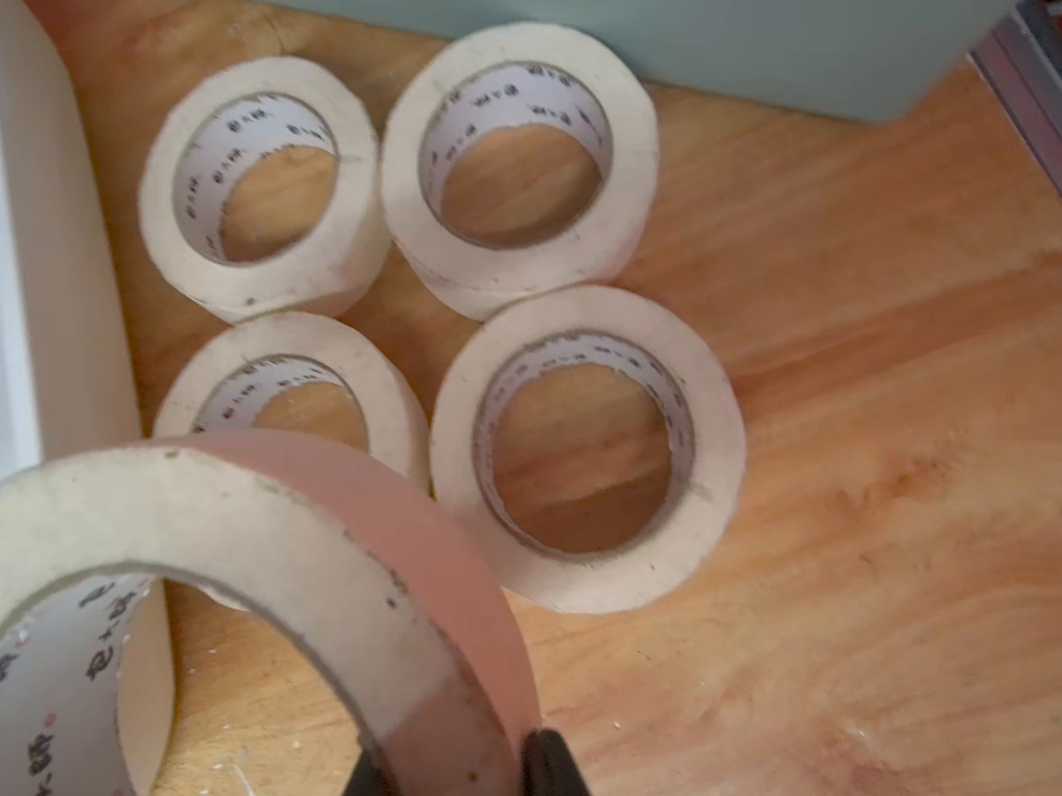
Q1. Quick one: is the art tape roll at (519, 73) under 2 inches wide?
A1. No

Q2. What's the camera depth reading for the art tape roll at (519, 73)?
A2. 10.3 inches

